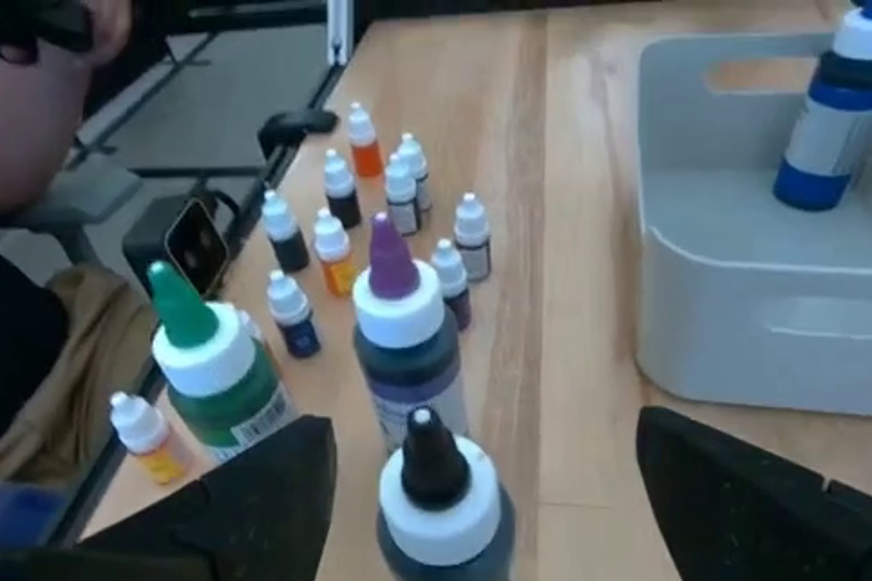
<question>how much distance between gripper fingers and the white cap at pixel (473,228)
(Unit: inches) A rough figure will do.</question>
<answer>8</answer>
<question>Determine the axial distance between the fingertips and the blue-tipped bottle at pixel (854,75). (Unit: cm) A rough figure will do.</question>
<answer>20</answer>
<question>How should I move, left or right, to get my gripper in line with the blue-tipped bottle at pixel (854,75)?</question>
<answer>right</answer>
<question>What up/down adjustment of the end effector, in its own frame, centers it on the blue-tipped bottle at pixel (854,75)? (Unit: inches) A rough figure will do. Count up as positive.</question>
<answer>3</answer>
